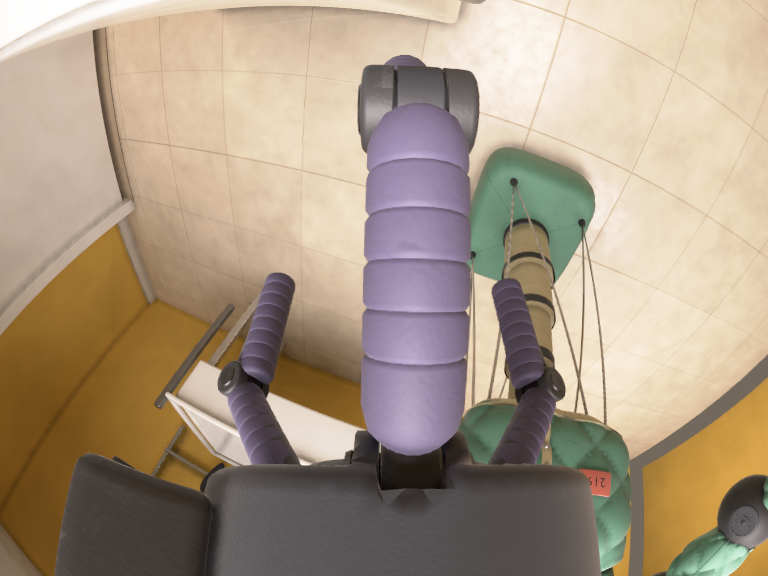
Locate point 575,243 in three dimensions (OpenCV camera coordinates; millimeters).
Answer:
(707, -164, 1147)

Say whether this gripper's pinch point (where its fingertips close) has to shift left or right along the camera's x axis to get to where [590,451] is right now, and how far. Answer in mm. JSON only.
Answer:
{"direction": "right", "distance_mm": 332}

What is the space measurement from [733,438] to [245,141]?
12.282 feet

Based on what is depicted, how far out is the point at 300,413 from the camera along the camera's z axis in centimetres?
142.5

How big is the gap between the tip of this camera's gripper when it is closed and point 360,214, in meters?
1.506

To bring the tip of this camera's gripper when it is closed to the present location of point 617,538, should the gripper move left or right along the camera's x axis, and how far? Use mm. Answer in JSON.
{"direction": "right", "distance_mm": 356}

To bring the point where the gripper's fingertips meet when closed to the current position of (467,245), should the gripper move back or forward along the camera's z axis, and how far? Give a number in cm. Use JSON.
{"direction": "back", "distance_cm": 8.8}

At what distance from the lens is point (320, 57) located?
1148 mm

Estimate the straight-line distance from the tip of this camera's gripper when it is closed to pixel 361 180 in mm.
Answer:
1424

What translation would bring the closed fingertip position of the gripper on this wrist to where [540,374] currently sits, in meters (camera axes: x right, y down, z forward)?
(0.052, 0.053, -0.014)

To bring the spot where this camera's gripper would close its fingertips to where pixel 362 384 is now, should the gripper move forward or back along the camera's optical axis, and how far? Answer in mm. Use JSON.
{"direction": "back", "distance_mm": 86}

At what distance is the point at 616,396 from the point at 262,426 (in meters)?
2.476

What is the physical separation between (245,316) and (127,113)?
1490mm

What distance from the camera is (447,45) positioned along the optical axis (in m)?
1.006

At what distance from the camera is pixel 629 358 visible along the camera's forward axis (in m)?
1.649

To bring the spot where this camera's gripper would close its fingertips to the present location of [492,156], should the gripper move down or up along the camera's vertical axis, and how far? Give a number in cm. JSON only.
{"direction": "up", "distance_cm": 45.8}

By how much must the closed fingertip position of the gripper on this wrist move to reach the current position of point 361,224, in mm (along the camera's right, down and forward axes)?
(-112, -279, 1502)

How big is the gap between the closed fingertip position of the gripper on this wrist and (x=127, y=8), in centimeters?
43.4

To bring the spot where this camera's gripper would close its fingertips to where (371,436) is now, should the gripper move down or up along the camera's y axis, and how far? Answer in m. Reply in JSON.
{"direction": "down", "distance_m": 0.042}

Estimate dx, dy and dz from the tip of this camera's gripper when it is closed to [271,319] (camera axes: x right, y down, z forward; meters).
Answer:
(-0.048, 0.034, 0.000)
